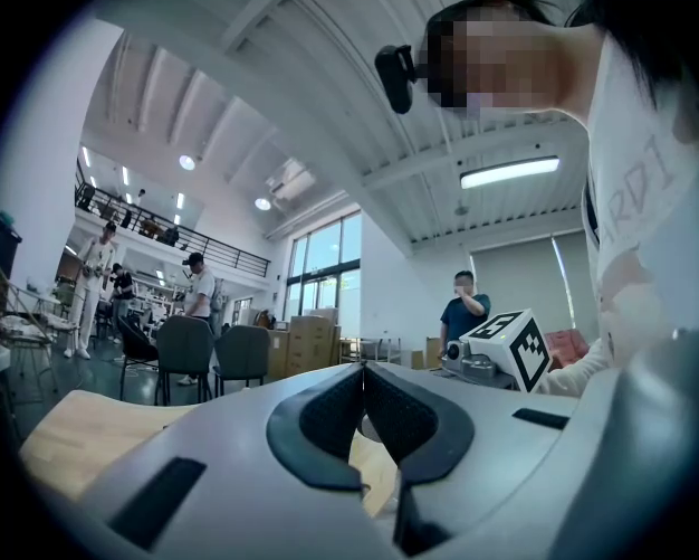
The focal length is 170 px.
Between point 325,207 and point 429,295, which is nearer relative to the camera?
point 429,295

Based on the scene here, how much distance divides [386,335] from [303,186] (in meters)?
4.83

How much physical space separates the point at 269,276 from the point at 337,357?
4160mm

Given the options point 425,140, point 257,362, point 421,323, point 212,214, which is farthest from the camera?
point 212,214

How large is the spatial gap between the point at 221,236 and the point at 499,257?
7.68 m

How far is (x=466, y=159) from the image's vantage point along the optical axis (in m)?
1.49

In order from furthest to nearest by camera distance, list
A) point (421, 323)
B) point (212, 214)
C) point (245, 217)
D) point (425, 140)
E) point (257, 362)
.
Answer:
point (245, 217)
point (212, 214)
point (421, 323)
point (425, 140)
point (257, 362)

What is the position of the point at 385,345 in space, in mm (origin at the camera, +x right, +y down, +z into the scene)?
(676, 1246, 3009)

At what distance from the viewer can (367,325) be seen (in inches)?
148.17

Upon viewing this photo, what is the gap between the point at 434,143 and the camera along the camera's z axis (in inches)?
55.86

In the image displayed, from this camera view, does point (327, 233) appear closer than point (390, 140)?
No

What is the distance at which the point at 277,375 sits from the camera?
2722 mm

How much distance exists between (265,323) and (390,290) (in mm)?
3663

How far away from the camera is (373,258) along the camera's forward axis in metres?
4.11

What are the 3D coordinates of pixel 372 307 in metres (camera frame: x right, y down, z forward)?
(0.524, 0.645, 3.816)

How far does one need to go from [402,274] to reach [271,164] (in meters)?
4.91

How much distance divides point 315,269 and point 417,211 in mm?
3679

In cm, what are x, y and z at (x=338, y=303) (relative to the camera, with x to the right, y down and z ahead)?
(-29.6, 65.4, 465.5)

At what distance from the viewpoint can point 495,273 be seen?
265.7 centimetres

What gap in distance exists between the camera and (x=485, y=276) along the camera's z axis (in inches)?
108.78

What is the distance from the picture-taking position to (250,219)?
568.1cm

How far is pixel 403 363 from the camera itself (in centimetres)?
308.8

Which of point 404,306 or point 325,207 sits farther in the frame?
point 325,207
